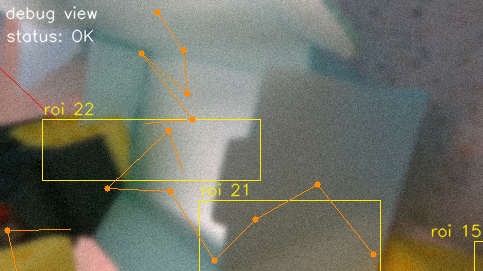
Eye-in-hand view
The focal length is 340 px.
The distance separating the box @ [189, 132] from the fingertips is 10 centimeters.
